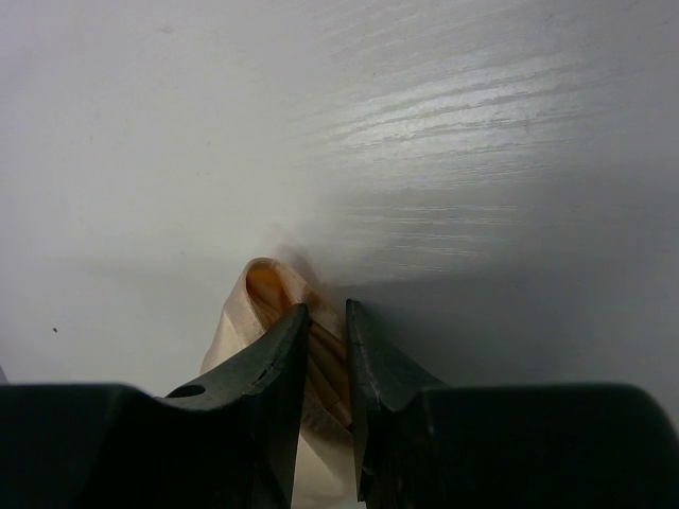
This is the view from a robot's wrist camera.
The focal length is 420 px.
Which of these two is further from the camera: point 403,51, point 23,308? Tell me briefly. Point 23,308, by depth.
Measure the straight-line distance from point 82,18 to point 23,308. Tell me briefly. Close to 31.4 centimeters.
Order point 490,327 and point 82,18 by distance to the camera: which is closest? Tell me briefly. Point 490,327 is nearer the lens.
